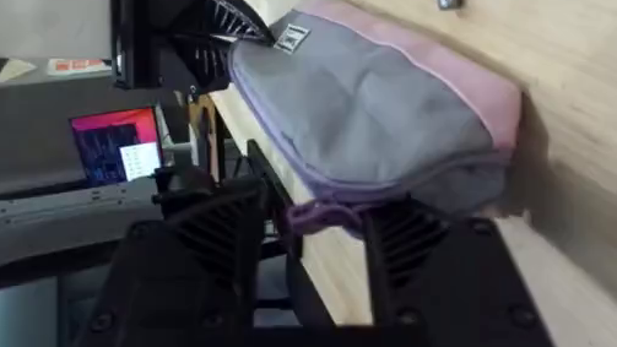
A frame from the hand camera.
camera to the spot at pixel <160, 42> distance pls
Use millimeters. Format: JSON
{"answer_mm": 343}
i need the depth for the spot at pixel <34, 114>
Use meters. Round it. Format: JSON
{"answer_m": 3.03}
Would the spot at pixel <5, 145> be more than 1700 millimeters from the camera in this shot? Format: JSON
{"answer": true}
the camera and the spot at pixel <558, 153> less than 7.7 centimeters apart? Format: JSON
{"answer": false}
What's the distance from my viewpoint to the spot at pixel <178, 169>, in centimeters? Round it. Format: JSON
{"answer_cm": 58}
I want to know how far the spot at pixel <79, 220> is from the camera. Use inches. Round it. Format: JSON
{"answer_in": 19}
